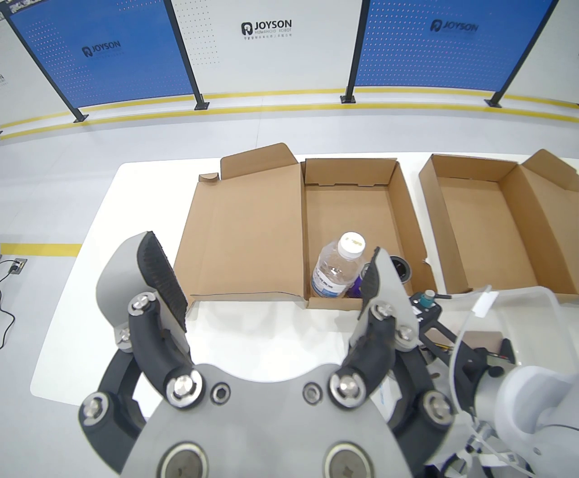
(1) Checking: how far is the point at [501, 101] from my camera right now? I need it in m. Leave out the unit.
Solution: 1.96
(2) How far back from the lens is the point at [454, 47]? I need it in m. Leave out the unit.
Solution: 1.66
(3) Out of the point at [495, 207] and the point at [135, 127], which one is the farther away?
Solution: point at [135, 127]
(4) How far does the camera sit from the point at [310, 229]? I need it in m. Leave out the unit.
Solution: 0.49
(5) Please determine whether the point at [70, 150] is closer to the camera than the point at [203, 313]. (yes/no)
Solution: no
